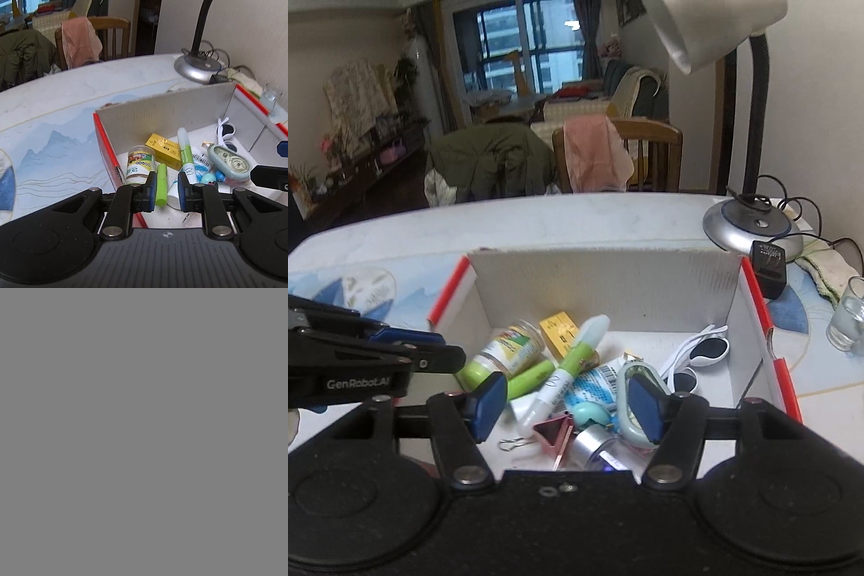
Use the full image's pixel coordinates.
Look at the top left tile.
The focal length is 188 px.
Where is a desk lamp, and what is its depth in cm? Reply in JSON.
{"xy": [197, 67], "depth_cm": 55.5}
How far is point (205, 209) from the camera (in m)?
0.076
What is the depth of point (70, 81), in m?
0.470
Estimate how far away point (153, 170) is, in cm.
27.7
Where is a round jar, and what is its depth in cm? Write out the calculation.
Position in the image: (139, 163)
Edges: (127, 164), (155, 164)
Apparent size = 155 - 127 = 28 px
Actual size: about 4.3 cm
Depth = focal length * actual size / apparent size = 188 * 4.3 / 28 = 28.9 cm
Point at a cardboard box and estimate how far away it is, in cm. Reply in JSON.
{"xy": [162, 110], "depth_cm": 31.1}
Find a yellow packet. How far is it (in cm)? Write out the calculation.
Position in the image: (164, 151)
Edges: (159, 162), (169, 140)
Apparent size = sqrt((169 - 159)^2 + (162 - 140)^2) = 24 px
Actual size: about 4.2 cm
Depth = focal length * actual size / apparent size = 188 * 4.2 / 24 = 32.9 cm
